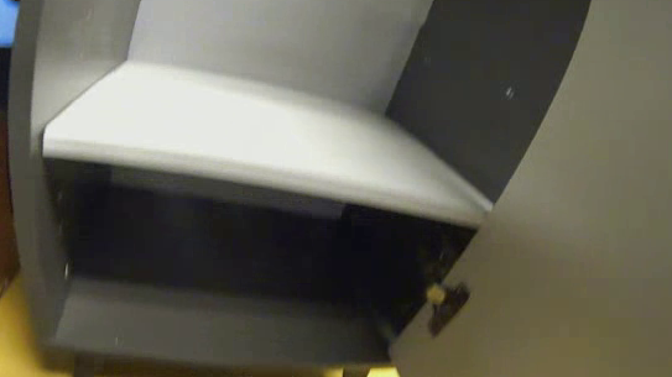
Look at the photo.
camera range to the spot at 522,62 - 33.6 cm
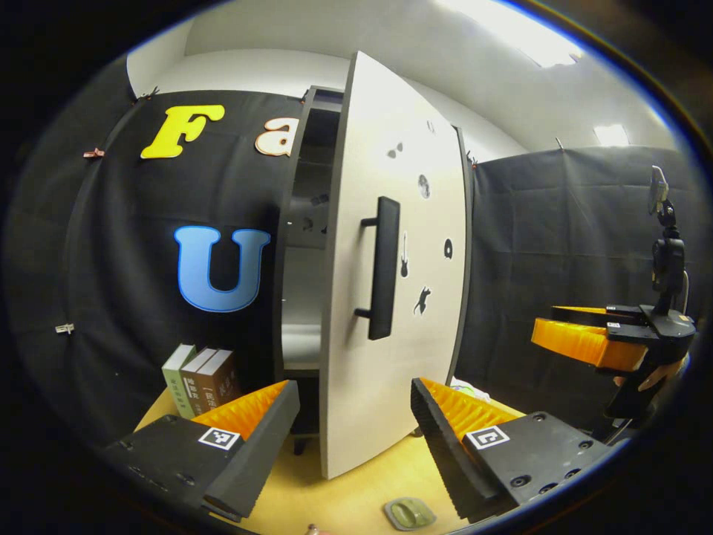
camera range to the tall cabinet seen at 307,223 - 68.5 cm
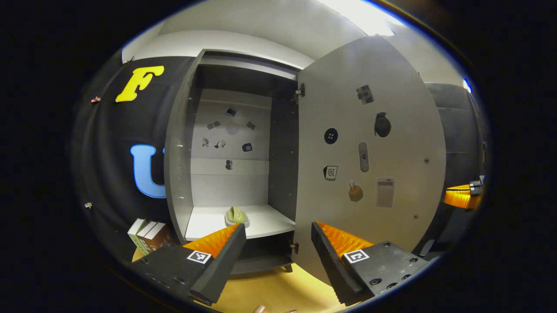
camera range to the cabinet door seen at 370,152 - 21.1 cm
